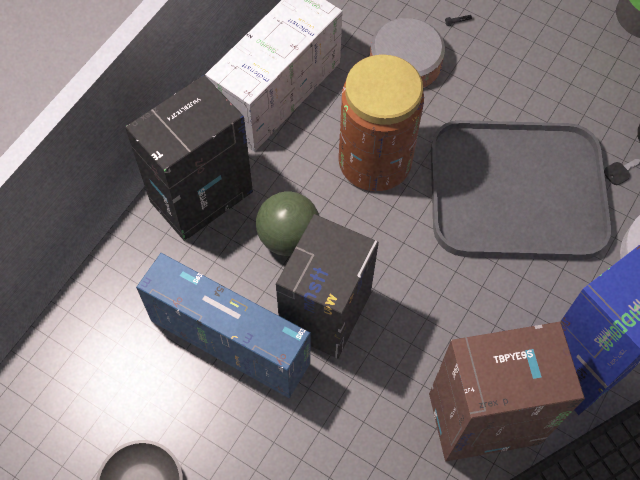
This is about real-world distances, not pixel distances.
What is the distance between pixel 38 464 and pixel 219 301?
0.772 ft

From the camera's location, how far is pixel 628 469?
0.851m

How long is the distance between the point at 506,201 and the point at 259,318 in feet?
1.057

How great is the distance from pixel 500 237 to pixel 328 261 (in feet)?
0.782

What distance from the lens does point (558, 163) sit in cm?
101.2

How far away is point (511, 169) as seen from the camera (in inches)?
39.67

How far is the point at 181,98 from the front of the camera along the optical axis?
0.869 m

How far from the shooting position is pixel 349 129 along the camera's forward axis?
910 mm

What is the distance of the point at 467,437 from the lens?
31.04 inches

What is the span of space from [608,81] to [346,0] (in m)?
0.327

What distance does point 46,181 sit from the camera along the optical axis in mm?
861

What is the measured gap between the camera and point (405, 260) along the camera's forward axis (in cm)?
96.1

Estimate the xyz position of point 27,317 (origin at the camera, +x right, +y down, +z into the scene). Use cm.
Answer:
(-30.9, 8.2, 96.3)

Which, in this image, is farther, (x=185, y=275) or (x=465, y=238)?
(x=465, y=238)

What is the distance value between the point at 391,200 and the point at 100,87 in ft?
1.083

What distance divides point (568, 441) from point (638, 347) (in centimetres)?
19.4

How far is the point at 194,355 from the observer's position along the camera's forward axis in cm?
91.3

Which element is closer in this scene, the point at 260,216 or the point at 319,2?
the point at 260,216

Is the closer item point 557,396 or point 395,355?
point 557,396

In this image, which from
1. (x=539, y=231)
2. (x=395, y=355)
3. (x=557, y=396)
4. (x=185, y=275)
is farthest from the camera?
(x=539, y=231)

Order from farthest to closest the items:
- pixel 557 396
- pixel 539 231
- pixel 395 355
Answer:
pixel 539 231, pixel 395 355, pixel 557 396

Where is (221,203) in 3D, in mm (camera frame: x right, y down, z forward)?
(-104, -39, 963)

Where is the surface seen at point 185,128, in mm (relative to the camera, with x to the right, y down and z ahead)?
(-126, -105, 854)
